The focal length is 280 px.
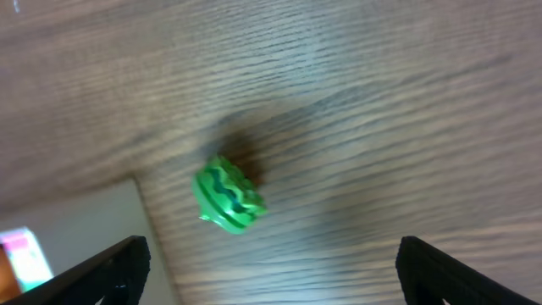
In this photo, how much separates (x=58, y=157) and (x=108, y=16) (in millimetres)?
115

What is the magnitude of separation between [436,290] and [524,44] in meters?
0.203

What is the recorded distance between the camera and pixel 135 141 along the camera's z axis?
0.210 m

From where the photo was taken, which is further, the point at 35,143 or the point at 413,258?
the point at 35,143

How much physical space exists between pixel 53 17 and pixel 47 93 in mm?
56

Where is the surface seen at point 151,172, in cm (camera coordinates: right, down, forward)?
(-9.1, 1.6, 21.3)

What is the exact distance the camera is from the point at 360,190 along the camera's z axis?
20.7 cm

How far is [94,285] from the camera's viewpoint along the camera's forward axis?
2.68 inches

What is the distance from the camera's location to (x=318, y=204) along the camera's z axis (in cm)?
21.0

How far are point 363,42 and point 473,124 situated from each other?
9.9 cm

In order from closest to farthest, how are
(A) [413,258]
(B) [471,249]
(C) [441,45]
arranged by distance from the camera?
(A) [413,258] < (C) [441,45] < (B) [471,249]

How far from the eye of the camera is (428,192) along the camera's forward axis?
205 millimetres

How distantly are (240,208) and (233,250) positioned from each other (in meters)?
0.070

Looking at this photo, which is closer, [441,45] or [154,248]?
[441,45]

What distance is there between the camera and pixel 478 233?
0.680 ft

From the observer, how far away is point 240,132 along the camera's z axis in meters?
0.205

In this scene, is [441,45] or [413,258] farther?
[441,45]

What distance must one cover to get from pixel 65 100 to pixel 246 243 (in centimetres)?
17.8

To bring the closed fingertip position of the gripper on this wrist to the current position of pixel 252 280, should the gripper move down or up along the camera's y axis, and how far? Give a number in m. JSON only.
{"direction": "down", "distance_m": 0.069}

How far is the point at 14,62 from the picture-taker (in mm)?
206

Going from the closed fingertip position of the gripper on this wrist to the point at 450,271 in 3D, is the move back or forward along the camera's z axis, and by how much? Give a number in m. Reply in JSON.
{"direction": "back", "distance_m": 0.027}

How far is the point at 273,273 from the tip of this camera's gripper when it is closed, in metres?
0.140

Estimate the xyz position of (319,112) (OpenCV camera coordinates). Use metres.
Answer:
(0.037, -0.028, 0.200)

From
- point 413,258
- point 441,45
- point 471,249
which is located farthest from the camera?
point 471,249

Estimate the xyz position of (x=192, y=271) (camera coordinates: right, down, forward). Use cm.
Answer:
(-6.2, 9.8, 22.3)

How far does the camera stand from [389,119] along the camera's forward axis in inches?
7.80

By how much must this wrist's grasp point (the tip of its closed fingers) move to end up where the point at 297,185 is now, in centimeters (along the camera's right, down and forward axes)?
(2.2, -0.9, 11.4)
